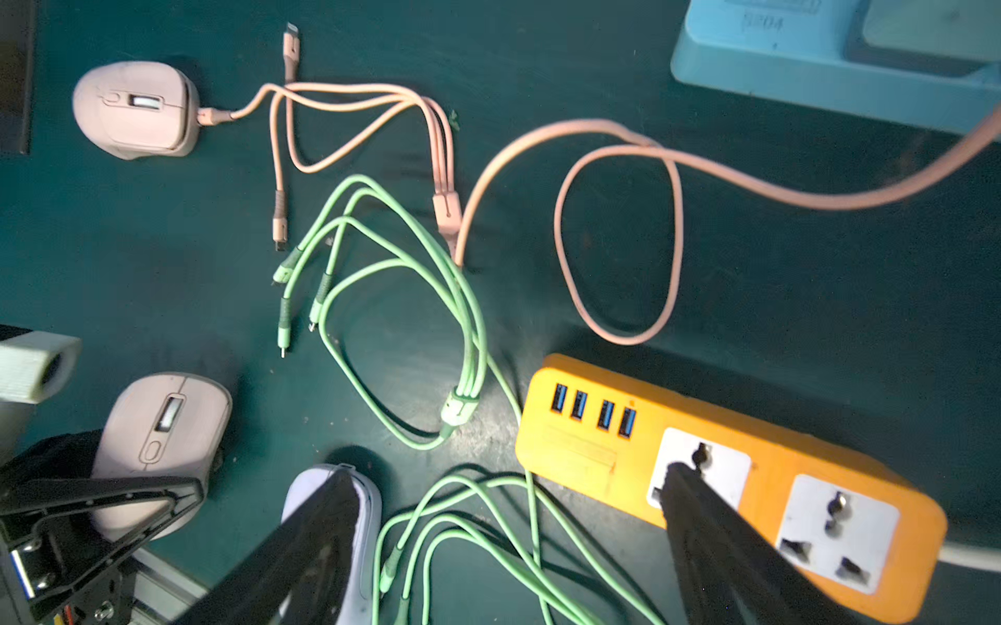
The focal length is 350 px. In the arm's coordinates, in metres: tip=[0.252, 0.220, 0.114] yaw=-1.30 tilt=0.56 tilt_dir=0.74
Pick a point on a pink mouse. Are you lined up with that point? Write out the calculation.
Pink mouse: at (162, 427)
Going straight down, the gripper lands at: (546, 410)
Offset right in the image ≈ -0.233 m
Offset up in the image ≈ -0.025 m
Image right, in the arm's axes = (cos(yaw), sin(yaw)) = (cos(-1.30), sin(-1.30)) = (0.267, -0.964)
Image up, in the arm's axes = (-sin(yaw), cos(yaw)) = (0.964, 0.267)
Move = offset right × image right + offset up × image up = -0.233 × (0.267, -0.964) + (-0.025) × (0.964, 0.267) = (-0.086, 0.218) m
Goal = tip + move = (0.252, 0.220) + (-0.086, 0.218) = (0.166, 0.438) m
Distance to move = √((-0.086)² + 0.218²) = 0.234 m
Lined up (within 0.02 m)? 0.234 ≥ 0.02, so no
